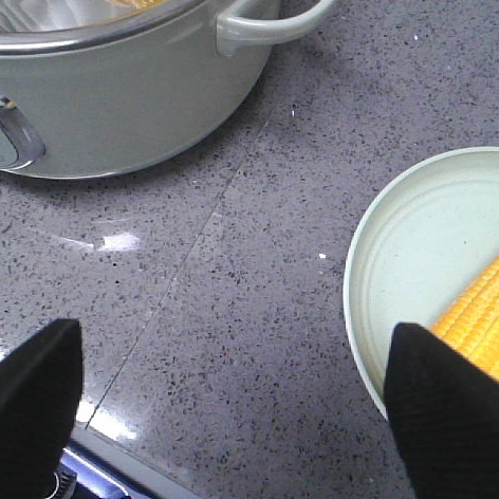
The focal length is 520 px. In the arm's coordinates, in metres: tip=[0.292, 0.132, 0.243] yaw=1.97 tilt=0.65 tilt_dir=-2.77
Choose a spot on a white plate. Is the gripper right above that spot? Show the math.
White plate: pixel (443, 219)
Going straight down, the gripper lands at: (224, 373)
Offset right in the image ≈ 0.133 m
Offset up in the image ≈ 0.094 m
Image right, in the arm's axes = (cos(yaw), sin(yaw)) = (cos(1.97), sin(1.97)) = (-0.389, 0.921)
Image up, in the arm's axes = (-sin(yaw), cos(yaw)) = (-0.921, -0.389)
Move = offset right * image right + offset up * image up = 0.133 * (-0.389, 0.921) + 0.094 * (-0.921, -0.389) = (-0.138, 0.086) m
Target = tip + move = (0.292, 0.132) + (-0.138, 0.086) = (0.154, 0.218) m
Distance to move = sqrt((-0.138)^2 + 0.086^2) = 0.163 m
Lined up (within 0.02 m)? 0.163 >= 0.02, so no
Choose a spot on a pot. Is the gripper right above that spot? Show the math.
Pot: pixel (34, 84)
Going straight down, the gripper lands at: (224, 373)
Offset right in the image ≈ -0.081 m
Offset up in the image ≈ 0.110 m
Image right, in the arm's axes = (cos(yaw), sin(yaw)) = (cos(1.97), sin(1.97)) = (-0.389, 0.921)
Image up, in the arm's axes = (-sin(yaw), cos(yaw)) = (-0.921, -0.389)
Move = offset right * image right + offset up * image up = -0.081 * (-0.389, 0.921) + 0.110 * (-0.921, -0.389) = (-0.070, -0.117) m
Target = tip + move = (0.292, 0.132) + (-0.070, -0.117) = (0.222, 0.015) m
Distance to move = sqrt((-0.070)^2 + (-0.117)^2) = 0.136 m
Lined up (within 0.02 m)? 0.136 >= 0.02, so no
